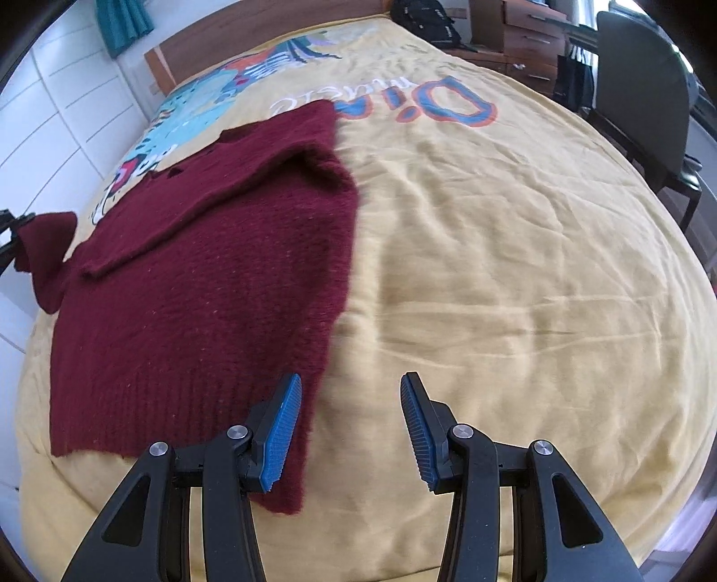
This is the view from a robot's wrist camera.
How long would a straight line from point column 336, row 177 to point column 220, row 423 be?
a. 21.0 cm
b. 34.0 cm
a.
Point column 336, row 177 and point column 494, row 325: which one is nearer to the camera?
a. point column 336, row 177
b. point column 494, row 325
b.
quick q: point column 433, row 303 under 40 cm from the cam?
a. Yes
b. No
a.
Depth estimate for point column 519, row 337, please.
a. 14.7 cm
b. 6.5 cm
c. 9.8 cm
a.
